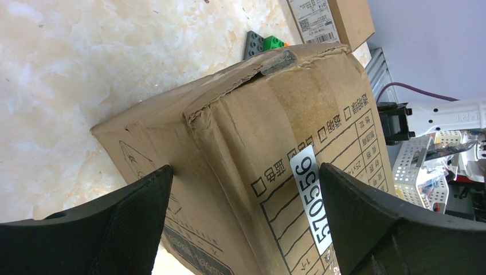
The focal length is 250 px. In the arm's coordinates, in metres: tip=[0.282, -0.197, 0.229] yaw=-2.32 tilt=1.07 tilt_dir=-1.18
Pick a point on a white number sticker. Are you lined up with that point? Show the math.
White number sticker: pixel (302, 161)
Spot straight below the gripper: (247, 169)
Offset right in the image ≈ 0.020 m
Offset up in the image ≈ 0.005 m
Image right, in the arm's axes = (cos(yaw), sin(yaw)) = (cos(-2.32), sin(-2.32)) = (-0.681, -0.732)
Image up, in the arm's axes = (-sin(yaw), cos(yaw)) = (0.732, -0.681)
Move = offset right × image right + offset up × image up = 0.020 × (-0.681, -0.732) + 0.005 × (0.732, -0.681) = (-0.010, -0.018) m
New position = tip + move = (0.282, -0.197) + (-0.010, -0.018) = (0.272, -0.215) m
Distance to move = √((-0.010)² + (-0.018)²) = 0.021 m
Lined up (within 0.02 m)? 0.021 ≥ 0.02, so no
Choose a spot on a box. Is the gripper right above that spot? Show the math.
Box: pixel (333, 20)
Spot straight below the gripper: (247, 169)
Offset right in the image ≈ 0.301 m
Offset up in the image ≈ 0.252 m
Image right, in the arm's axes = (cos(yaw), sin(yaw)) = (cos(-2.32), sin(-2.32)) = (-0.681, -0.732)
Image up, in the arm's axes = (-sin(yaw), cos(yaw)) = (0.732, -0.681)
Move = offset right × image right + offset up × image up = 0.301 × (-0.681, -0.732) + 0.252 × (0.732, -0.681) = (-0.021, -0.392) m
New position = tip + move = (0.282, -0.197) + (-0.021, -0.392) = (0.261, -0.589) m
Distance to move = √((-0.021)² + (-0.392)²) = 0.393 m
Lined up (within 0.02 m)? 0.393 ≥ 0.02, so no
